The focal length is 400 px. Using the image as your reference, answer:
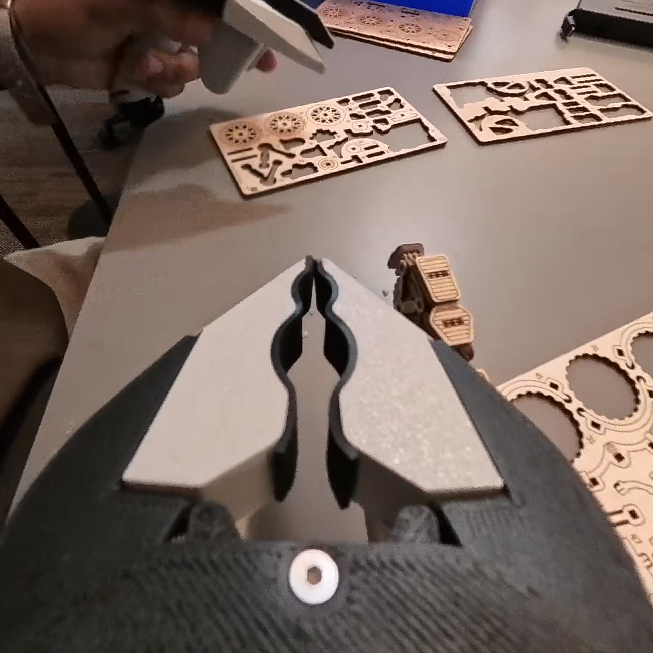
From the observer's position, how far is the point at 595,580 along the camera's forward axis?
0.057 m

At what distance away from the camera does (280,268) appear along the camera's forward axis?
0.237 m

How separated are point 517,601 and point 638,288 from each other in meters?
0.253

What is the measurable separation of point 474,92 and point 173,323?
0.334m

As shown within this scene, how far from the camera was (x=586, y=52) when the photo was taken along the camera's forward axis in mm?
407

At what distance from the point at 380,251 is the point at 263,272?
7.3cm

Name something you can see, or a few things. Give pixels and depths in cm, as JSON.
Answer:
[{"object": "small part-built wooden model", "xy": [434, 299], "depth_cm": 17.0}]

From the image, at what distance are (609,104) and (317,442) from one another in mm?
395

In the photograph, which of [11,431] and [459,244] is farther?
[459,244]

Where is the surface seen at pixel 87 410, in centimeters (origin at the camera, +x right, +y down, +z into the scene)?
(-11.0, 3.8, 18.6)

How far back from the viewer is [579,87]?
1.184 ft

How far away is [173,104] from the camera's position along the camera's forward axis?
327 millimetres

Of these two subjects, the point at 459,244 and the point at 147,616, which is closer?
the point at 147,616

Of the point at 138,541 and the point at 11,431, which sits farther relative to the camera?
the point at 11,431

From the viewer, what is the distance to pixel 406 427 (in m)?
0.076

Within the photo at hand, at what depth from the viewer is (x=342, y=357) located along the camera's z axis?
103 mm

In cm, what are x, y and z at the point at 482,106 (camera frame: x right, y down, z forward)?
(13.3, -19.0, 33.6)

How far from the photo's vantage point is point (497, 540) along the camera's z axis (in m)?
0.060
